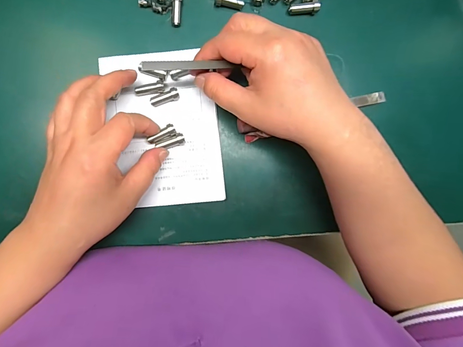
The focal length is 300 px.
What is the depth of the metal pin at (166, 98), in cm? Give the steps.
Edge pixels: (150, 102), (178, 93)
Real span ≈ 2.7 cm
Span in the image = √((178 − 150)² + (102 − 93)²) = 29 px
Distance from the camera = focal length × real span ÷ span in the image = 300 × 2.7 ÷ 29 = 27.9 cm
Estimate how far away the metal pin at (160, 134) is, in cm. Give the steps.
Edge pixels: (148, 143), (173, 125)
Real span ≈ 2.7 cm
Span in the image = √((173 − 148)² + (143 − 125)²) = 31 px
Distance from the camera = focal length × real span ÷ span in the image = 300 × 2.7 ÷ 31 = 26.1 cm
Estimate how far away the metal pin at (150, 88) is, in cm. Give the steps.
Edge pixels: (134, 92), (165, 85)
Real span ≈ 2.9 cm
Span in the image = √((165 − 134)² + (92 − 85)²) = 32 px
Distance from the camera = focal length × real span ÷ span in the image = 300 × 2.9 ÷ 32 = 27.2 cm
